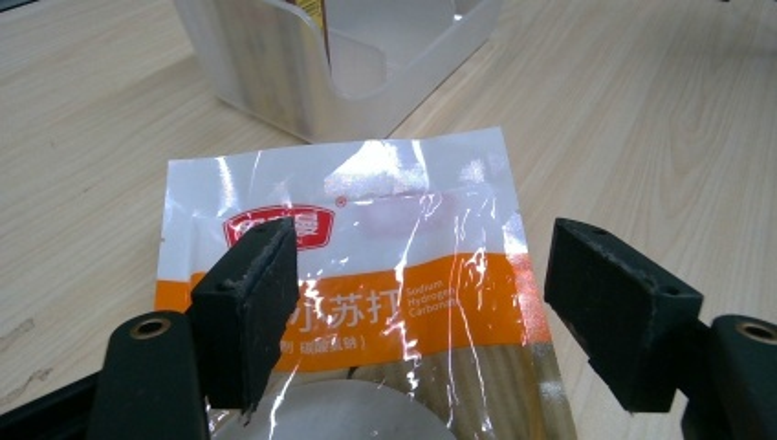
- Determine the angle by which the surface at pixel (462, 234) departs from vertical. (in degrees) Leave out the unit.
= 81
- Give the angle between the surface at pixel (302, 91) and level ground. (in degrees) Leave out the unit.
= 85
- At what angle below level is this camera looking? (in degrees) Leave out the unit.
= 51
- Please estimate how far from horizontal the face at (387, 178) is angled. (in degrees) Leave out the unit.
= 28
